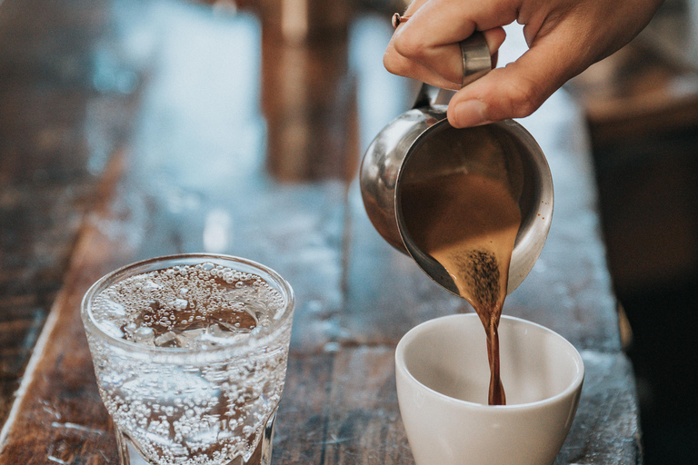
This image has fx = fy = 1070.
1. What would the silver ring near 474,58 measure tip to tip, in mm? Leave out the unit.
19
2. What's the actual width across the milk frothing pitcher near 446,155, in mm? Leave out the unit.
74
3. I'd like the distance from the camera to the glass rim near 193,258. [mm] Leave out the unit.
397
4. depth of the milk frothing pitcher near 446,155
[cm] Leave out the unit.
42.7
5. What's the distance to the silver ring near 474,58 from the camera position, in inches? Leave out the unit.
15.2
